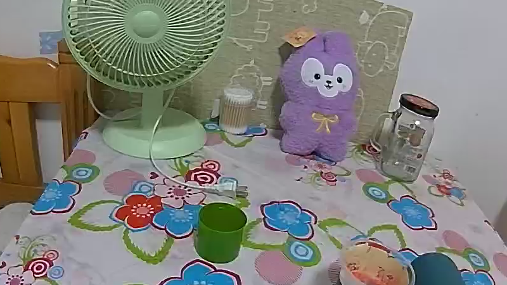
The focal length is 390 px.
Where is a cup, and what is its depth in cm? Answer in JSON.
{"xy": [220, 221], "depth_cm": 42.8}
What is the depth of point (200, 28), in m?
0.461
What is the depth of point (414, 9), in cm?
58.2
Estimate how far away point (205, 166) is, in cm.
58.9
